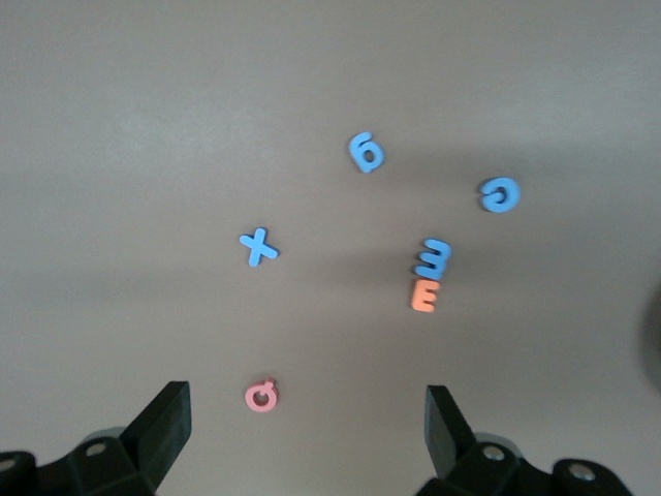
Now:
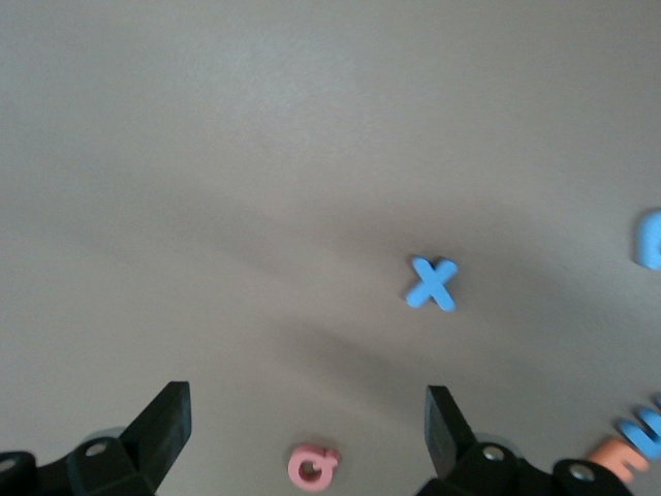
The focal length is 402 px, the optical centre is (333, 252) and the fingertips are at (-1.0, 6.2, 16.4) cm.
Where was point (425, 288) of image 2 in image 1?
[254, 252]
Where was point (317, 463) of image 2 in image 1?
[262, 390]
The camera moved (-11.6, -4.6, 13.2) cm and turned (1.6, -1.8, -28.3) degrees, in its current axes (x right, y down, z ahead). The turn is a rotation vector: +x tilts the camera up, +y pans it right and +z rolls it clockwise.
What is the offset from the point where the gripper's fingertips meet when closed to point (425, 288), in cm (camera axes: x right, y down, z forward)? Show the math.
Same point in image 1: (254, 252)
Lens distortion: small
Corrected for the turn = (254, 252) rotated by (-1.6, 1.8, 28.3) degrees = (273, 229)
Shift in x = 273 - 425 = -152 px
Pixels from centre = 273 - 333 = -60 px
Depth = (focal length * move right - pixels from centre * move ahead) / shift = (402 * (-11.6) - (-60) * 13.2) / (-152) = (-4663.2 - (-792)) / (-152) = -3871.2 / (-152) = 25.5 cm
Right of the camera = (x - centre x) * depth / focal length = (425 - 333) * 25.5 / 402 = 5.8 cm
Down from the camera = (y - centre y) * depth / focal length = (288 - 252) * 25.5 / 402 = 2.3 cm
Offset = (right, down, depth) - fingertips = (5.8, 2.3, 25.5) - (-1.0, 6.2, 16.4) = (6.8, -3.9, 9.1) cm
Would closing now pinch that exact spot? no
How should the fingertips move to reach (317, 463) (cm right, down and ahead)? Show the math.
Same point in image 1: (262, 390)
Lens distortion: small
Corrected for the turn = (262, 390) rotated by (-1.6, 1.8, 28.3) degrees = (214, 354)
Shift in y = 354 - 463 = -109 px
Pixels from centre = 354 - 252 = 102 px
Depth = (focal length * move down - pixels from centre * move ahead) / shift = (402 * (-4.6) - 102 * 13.2) / (-109) = (-1849.2 - 1346.4) / (-109) = -3195.6 / (-109) = 29.3 cm
Right of the camera: about -1.2 cm
Down from the camera: about 15.5 cm
Offset = (right, down, depth) - fingertips = (-1.2, 15.5, 29.3) - (-1.0, 6.2, 16.4) = (-0.2, 9.3, 12.9) cm
Would closing now pinch that exact spot? no
